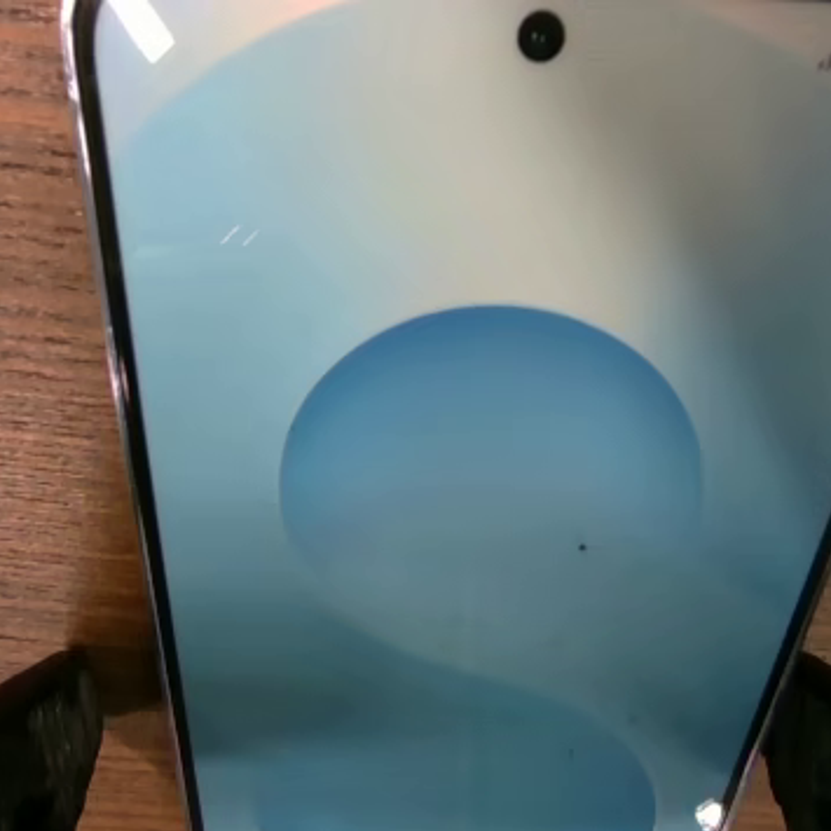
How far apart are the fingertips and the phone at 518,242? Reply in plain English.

Measured from the fingertips, the phone at 518,242 is 5.9 cm away.

